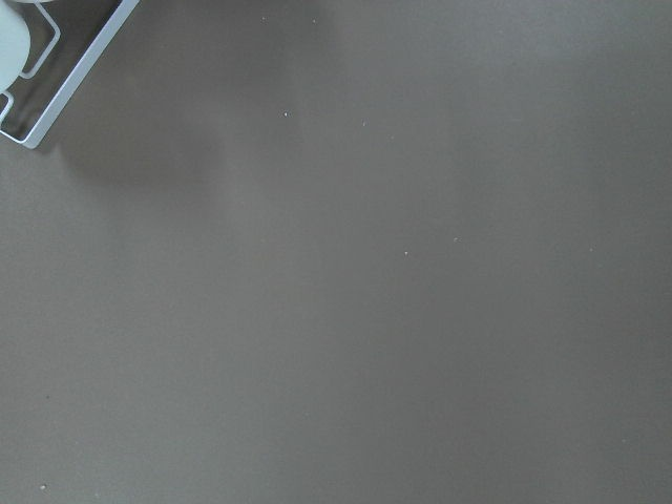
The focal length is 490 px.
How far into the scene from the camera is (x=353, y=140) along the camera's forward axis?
0.371 metres

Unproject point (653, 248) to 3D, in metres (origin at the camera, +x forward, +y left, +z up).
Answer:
(0.376, -0.245, 0.005)

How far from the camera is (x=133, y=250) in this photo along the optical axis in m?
0.356

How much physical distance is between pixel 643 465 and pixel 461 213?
9.13 inches

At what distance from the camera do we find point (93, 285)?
1.156 ft

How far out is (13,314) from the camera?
348 mm

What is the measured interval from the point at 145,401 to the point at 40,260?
4.99 inches

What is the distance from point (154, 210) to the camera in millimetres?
359

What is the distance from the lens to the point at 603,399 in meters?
0.365

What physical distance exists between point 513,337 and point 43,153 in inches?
14.72

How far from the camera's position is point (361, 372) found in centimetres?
35.7

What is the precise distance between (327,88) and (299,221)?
10.4 centimetres

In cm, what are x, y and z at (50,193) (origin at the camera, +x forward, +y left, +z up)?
(35.6, 20.9, 4.5)

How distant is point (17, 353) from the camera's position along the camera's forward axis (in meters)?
0.346

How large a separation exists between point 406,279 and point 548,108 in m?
0.175

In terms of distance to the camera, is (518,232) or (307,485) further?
(518,232)

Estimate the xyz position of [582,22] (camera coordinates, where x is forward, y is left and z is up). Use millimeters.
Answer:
(388, -196, 185)

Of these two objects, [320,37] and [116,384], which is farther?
[320,37]

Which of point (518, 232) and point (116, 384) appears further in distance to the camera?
point (518, 232)

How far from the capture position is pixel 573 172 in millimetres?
378

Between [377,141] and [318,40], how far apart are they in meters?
0.091
